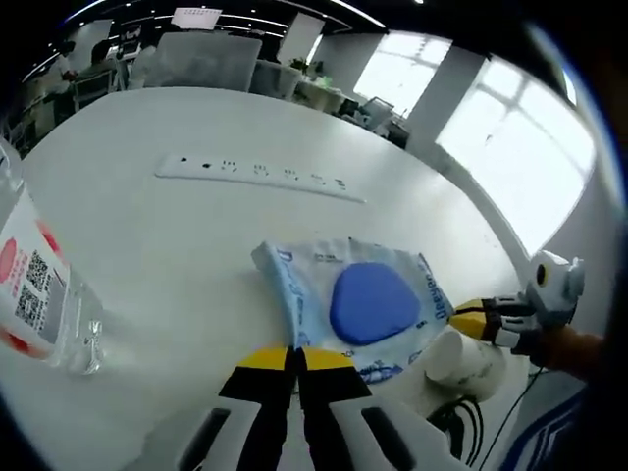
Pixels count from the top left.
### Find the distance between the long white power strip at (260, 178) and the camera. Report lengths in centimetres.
24.3

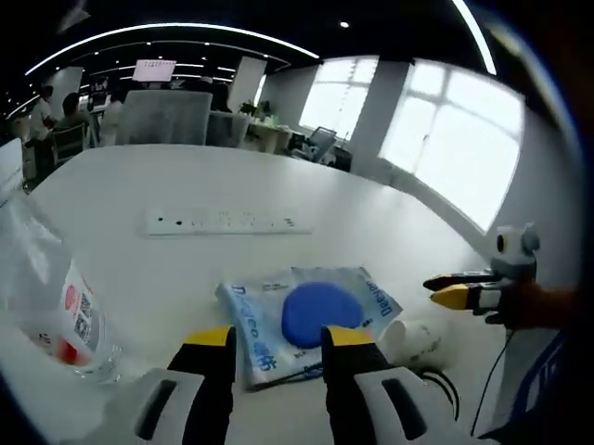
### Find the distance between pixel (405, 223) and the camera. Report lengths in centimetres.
56.3

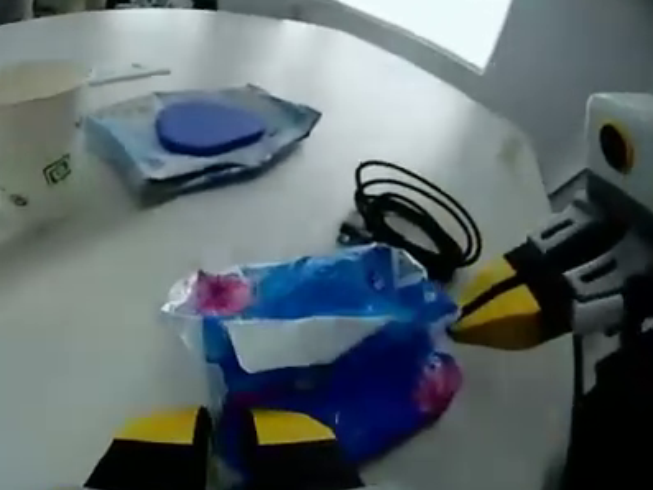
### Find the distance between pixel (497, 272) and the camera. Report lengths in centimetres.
18.2

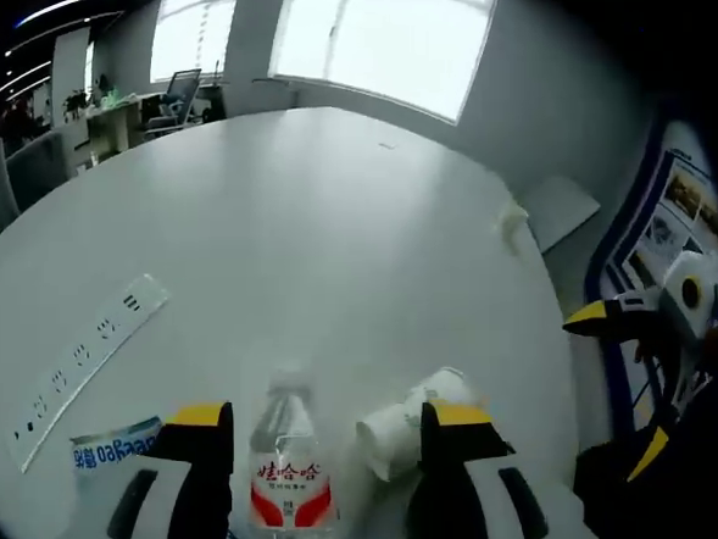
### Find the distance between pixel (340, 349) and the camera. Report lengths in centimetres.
23.7

